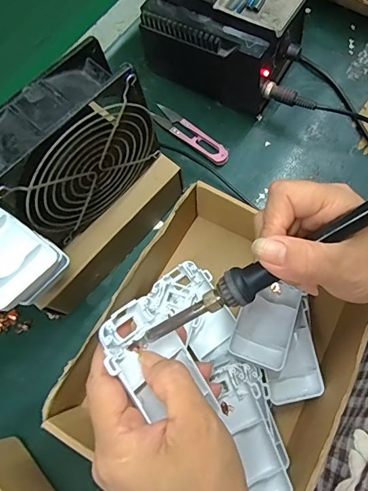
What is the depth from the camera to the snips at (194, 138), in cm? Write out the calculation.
Edge pixels: (151, 112), (225, 163)
True span across the view ≈ 9.8 cm
Apparent span = √((225 - 151)² + (163 - 112)²) = 90 px
Focal length ≈ 400 px
Distance = focal length × true span / apparent span = 400 × 9.8 / 90 = 43.6 cm
